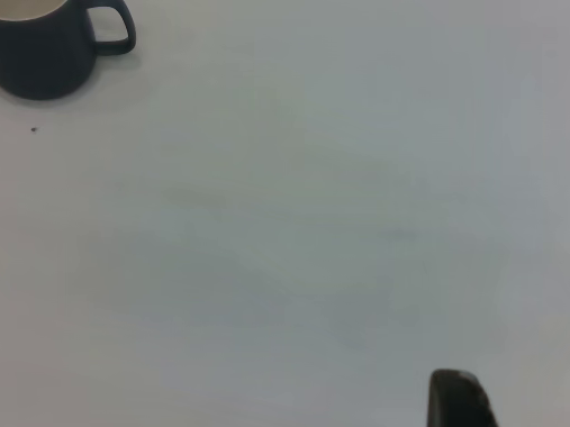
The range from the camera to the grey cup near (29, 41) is 51.6 cm.
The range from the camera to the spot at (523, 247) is 53.4 cm.
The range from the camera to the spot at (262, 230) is 52.4 cm.
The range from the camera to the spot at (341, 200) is 54.4 cm.
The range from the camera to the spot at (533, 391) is 47.4 cm.
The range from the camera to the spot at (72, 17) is 52.6 cm.
